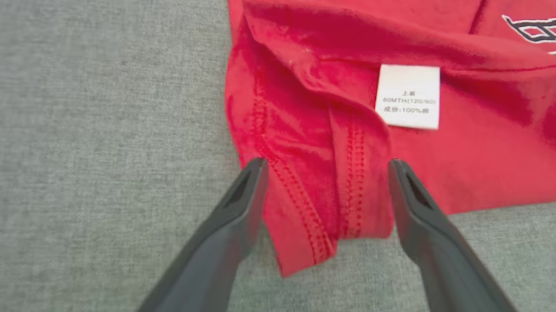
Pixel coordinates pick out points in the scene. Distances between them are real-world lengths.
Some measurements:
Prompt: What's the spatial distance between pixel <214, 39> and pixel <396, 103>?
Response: ~9.1cm

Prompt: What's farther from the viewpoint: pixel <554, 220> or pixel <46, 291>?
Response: pixel <554, 220>

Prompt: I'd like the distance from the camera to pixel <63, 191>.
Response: ~11.5cm

